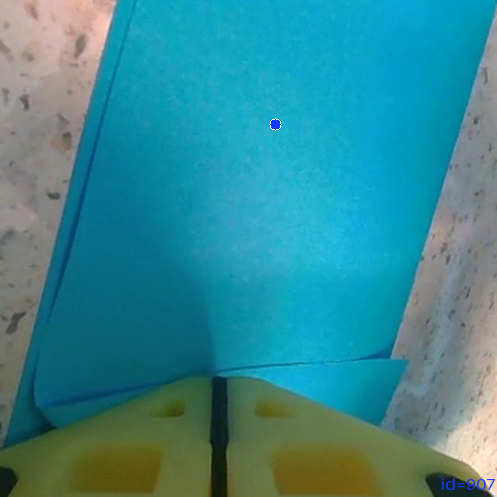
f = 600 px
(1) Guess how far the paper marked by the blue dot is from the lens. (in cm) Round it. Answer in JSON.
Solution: {"estimate_cm": 9}
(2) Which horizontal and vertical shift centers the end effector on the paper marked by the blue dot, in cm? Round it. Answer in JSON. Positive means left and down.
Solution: {"left_cm": -1, "down_cm": -4}
